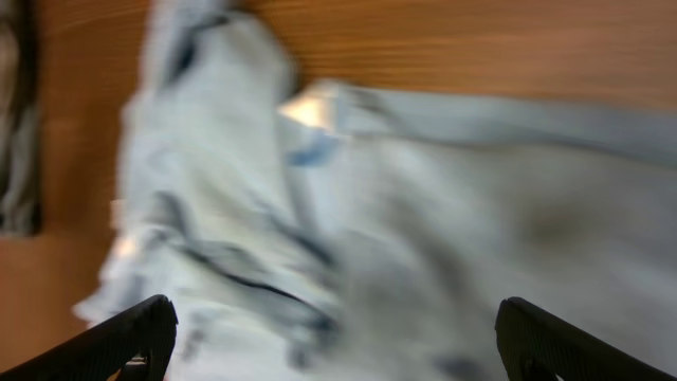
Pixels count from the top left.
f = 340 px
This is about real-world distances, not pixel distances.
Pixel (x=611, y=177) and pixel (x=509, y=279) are 0.056 m apart.
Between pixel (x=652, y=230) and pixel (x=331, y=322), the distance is 0.143 m.
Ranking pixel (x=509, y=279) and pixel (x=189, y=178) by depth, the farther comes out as pixel (x=189, y=178).
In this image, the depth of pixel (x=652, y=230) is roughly 0.122 m.
